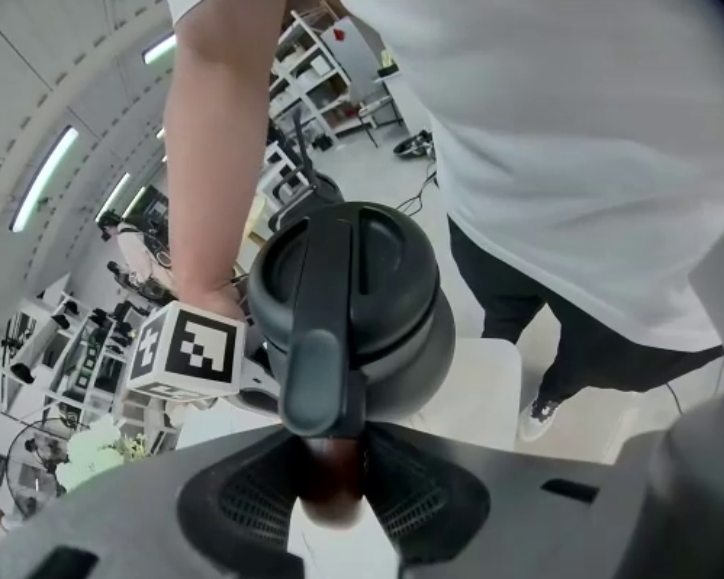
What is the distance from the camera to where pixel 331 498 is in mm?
71

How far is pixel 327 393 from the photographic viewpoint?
7.5 cm

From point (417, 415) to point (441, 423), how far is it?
0.031 metres

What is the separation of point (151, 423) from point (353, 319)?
294.3 centimetres

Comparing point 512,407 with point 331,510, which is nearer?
point 331,510

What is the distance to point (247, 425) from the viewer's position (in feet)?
1.089

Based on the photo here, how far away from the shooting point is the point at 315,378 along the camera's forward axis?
0.078 metres

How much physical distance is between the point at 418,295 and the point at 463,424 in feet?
0.667

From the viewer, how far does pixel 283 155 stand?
2.179 m

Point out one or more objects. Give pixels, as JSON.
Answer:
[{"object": "lid", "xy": [354, 279]}]

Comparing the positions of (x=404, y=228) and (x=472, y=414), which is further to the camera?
(x=472, y=414)

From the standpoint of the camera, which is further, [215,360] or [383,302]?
[215,360]

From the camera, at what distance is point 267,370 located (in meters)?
0.188

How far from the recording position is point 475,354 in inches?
9.82

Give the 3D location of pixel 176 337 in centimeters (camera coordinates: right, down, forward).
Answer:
(-13.6, 3.3, 12.4)

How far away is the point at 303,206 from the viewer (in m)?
1.206

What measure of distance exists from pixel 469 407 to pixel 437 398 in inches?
1.51

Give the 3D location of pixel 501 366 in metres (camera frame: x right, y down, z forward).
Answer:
(0.164, 0.084, 0.228)
